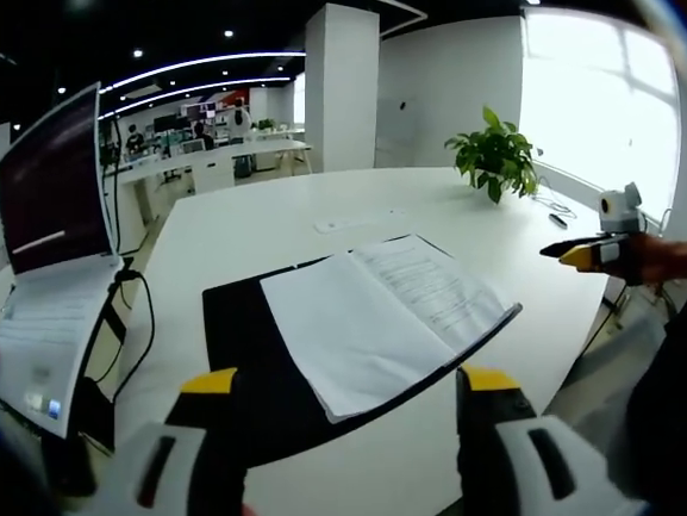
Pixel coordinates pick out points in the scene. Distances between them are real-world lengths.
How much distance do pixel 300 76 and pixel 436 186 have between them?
6.652 meters

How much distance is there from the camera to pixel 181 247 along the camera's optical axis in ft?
1.793

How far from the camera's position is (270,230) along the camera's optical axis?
614 mm

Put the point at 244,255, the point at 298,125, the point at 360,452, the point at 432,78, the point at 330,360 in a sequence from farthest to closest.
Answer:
1. the point at 298,125
2. the point at 432,78
3. the point at 244,255
4. the point at 330,360
5. the point at 360,452

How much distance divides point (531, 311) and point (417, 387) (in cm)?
27.7

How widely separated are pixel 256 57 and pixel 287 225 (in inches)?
259.90

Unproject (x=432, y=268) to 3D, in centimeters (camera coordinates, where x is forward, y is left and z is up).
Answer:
(46.0, -17.1, -2.1)

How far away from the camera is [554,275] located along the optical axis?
44.5 centimetres

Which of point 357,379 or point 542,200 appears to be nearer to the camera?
point 357,379

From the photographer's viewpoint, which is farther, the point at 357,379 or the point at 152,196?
the point at 152,196

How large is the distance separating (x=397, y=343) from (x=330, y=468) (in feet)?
0.599

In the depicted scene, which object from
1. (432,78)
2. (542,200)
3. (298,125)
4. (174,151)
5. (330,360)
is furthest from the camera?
(298,125)

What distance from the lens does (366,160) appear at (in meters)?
3.087

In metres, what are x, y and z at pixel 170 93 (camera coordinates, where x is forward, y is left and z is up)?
(4.371, 4.621, 4.339)

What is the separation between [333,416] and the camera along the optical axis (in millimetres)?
231

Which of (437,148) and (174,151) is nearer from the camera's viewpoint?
(437,148)

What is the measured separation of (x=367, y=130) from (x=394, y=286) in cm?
296.1

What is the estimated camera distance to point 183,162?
2.034 metres

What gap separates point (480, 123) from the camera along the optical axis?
2.150m

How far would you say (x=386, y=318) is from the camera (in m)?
0.353

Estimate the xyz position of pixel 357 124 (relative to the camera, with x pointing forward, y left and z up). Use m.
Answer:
(2.762, -0.167, 1.631)

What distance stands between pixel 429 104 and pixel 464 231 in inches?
112.54

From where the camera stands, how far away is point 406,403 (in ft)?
0.802
